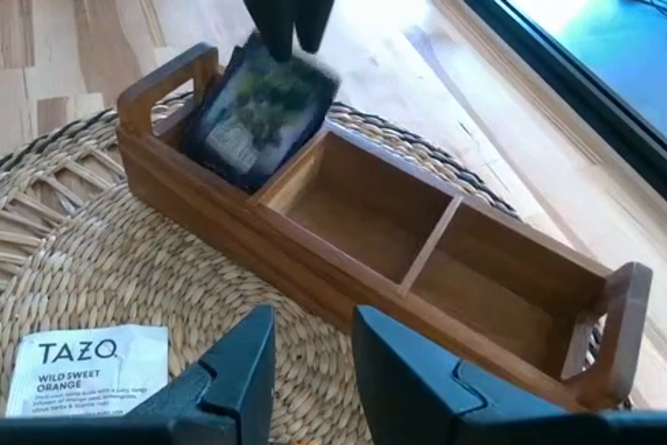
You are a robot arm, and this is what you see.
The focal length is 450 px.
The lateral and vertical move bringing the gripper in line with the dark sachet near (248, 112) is 1.1 inches left and 1.6 inches up.
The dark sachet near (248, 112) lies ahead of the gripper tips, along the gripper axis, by 5.7 inches.
